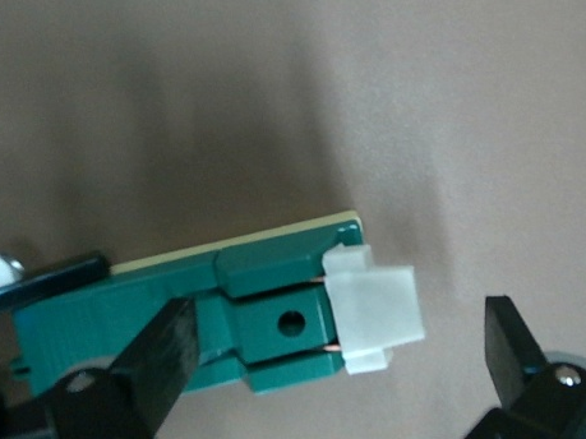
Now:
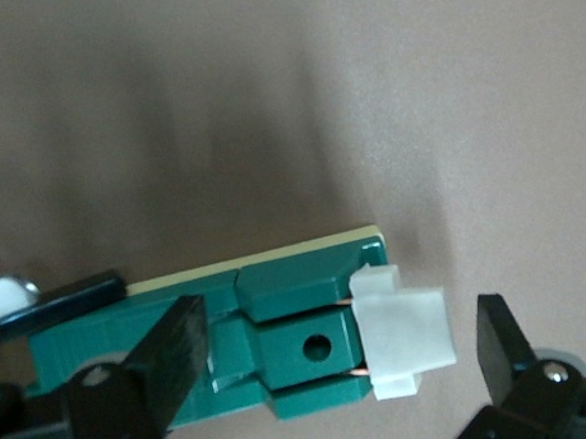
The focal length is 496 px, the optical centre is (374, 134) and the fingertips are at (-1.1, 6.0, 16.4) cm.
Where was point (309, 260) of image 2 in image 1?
[287, 242]
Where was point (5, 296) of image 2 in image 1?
out of view
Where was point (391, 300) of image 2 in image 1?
[362, 277]
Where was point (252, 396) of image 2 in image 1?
[229, 371]
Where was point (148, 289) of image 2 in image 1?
[131, 268]
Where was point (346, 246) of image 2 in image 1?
[324, 229]
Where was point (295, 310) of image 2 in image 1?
[271, 287]
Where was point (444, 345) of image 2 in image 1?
[414, 321]
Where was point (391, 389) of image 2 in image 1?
[362, 364]
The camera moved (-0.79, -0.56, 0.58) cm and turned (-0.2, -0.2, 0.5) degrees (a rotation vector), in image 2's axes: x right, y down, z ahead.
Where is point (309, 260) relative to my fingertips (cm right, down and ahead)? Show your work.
Same point in image 1: (287, 242)
Lens distortion: small
Corrected for the turn = (287, 242) rotated by (0.2, 0.2, -0.5) degrees = (290, 241)
Shift in x = 290 - 309 = -19 px
Pixels from centre = 290 - 374 = -84 px
Depth = (focal length * move right - pixels from centre * move ahead) / shift = (496 * (-0.79) - (-84) * 0.58) / (-19) = (-391.84 - (-48.72)) / (-19) = -343.12 / (-19) = 18.1 cm
Right of the camera = (x - centre x) * depth / focal length = (309 - 374) * 18.1 / 496 = -2.4 cm
Down from the camera = (y - centre y) * depth / focal length = (260 - 134) * 18.1 / 496 = 4.6 cm
From the fingertips = (right, down, depth) - fingertips = (-2.4, 4.6, 18.1) - (-1.1, 6.0, 16.4) = (-1.3, -1.4, 1.7) cm
Between the fingers? no
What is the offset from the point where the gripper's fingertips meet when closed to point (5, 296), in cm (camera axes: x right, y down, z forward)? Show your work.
Same point in image 1: out of view, so can't triangulate
Estimated depth ≈ 15.8 cm
Right of the camera ≈ -11.9 cm
Down from the camera ≈ 5.2 cm
From the fingertips = (right, down, depth) - fingertips = (-11.9, 5.2, 15.8) - (-1.1, 6.0, 16.4) = (-10.8, -0.8, -0.6) cm
Between the fingers? no
